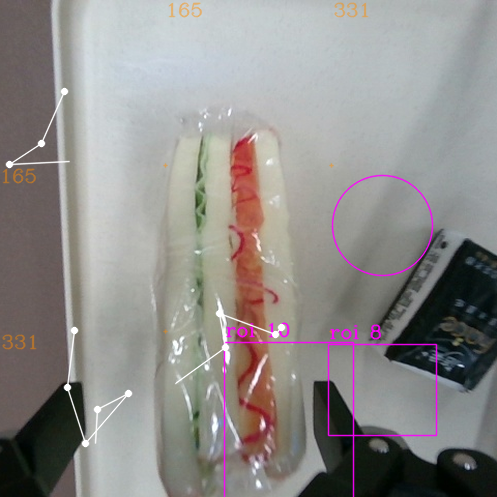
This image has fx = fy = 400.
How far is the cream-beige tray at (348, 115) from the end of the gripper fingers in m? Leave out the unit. 0.143
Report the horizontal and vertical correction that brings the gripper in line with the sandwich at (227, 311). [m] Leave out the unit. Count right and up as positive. (+0.010, +0.033)
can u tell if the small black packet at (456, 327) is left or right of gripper right
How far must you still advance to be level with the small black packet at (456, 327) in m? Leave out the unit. 0.042
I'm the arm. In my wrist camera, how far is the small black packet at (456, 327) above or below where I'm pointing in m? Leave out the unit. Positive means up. +0.009
